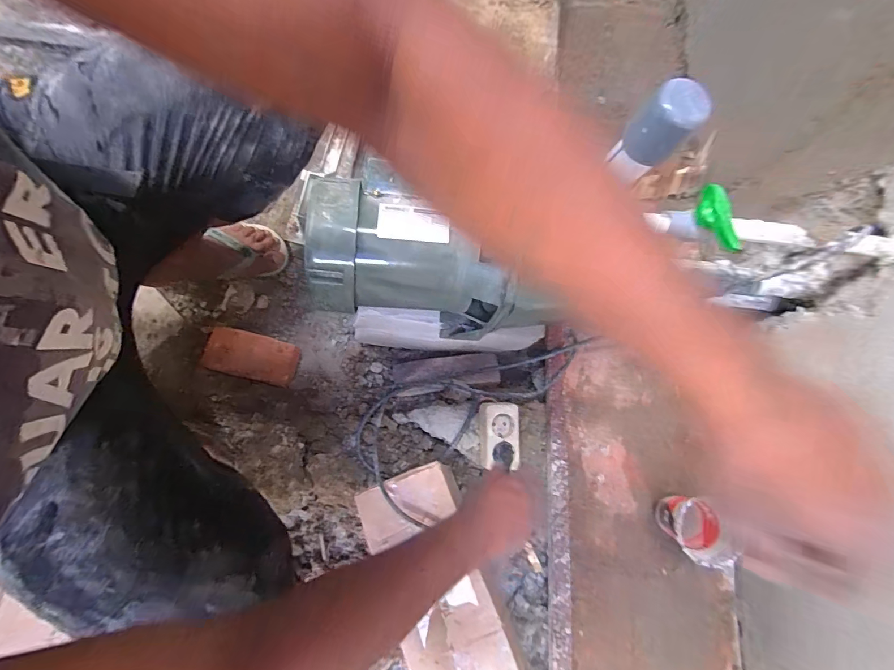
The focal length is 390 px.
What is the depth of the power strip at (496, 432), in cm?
62.5
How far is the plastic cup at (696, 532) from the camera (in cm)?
60.1
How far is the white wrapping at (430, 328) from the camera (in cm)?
65.8
